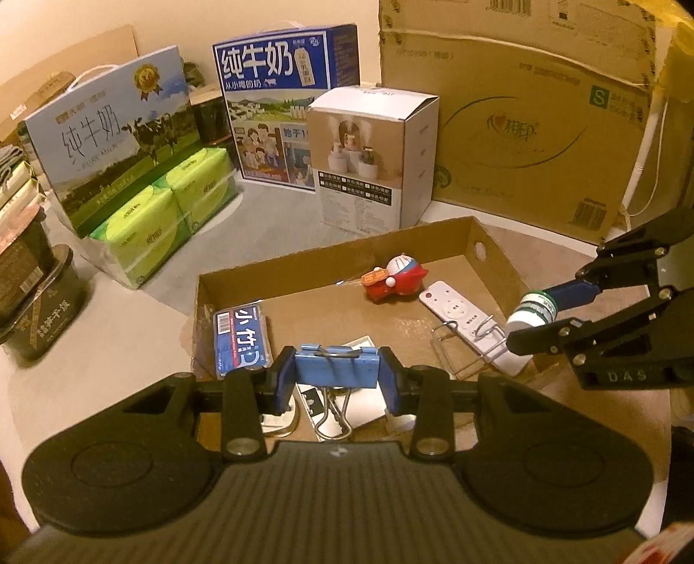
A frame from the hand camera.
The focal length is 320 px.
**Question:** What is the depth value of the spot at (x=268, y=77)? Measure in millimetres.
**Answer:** 421 mm

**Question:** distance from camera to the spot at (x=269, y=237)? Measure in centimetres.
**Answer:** 47.2 cm

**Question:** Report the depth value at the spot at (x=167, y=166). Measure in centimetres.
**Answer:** 46.0 cm

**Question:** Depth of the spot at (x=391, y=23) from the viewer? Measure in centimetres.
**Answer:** 34.1 cm

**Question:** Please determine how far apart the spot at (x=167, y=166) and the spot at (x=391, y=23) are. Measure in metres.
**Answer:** 0.409 m

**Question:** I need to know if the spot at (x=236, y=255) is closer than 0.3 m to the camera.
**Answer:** no

